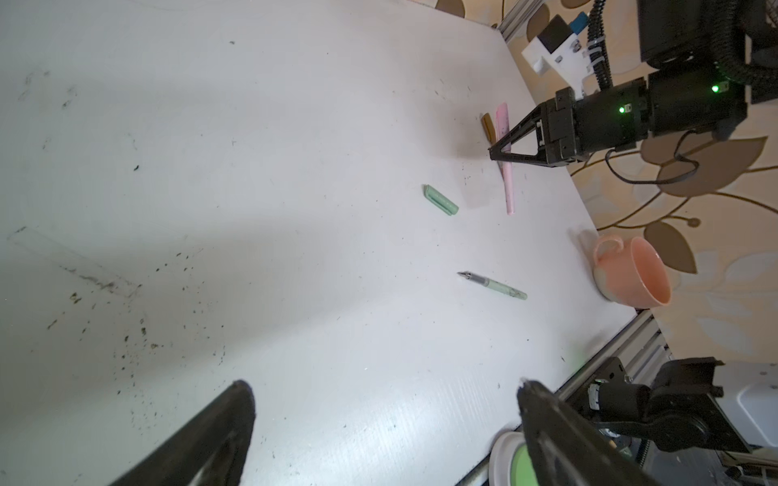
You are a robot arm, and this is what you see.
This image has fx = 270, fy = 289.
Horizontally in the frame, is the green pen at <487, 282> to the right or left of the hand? Right
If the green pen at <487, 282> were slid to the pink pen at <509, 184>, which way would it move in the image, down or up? Up
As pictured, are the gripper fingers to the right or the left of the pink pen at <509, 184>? Left
